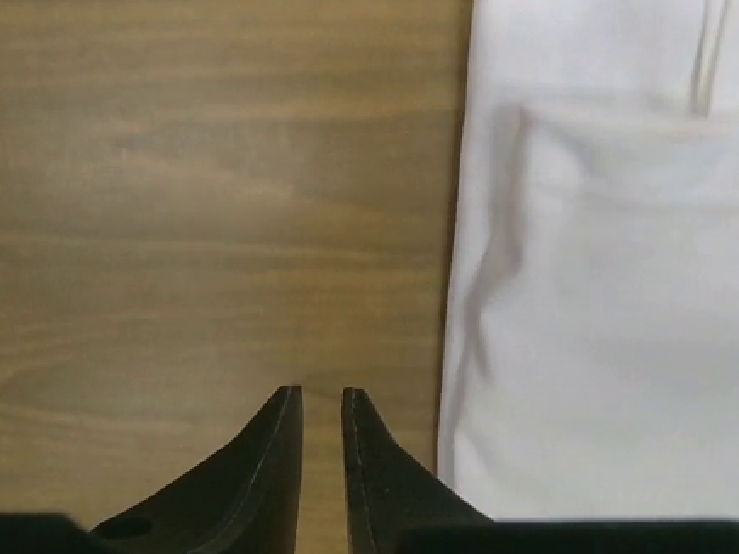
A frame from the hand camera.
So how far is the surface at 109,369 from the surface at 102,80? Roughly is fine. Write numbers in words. nine centimetres
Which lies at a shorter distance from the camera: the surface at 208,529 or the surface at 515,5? the surface at 208,529
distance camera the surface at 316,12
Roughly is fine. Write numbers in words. eighteen centimetres
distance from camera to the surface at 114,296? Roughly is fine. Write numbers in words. twenty centimetres
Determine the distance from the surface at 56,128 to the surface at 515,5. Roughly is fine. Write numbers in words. thirteen centimetres
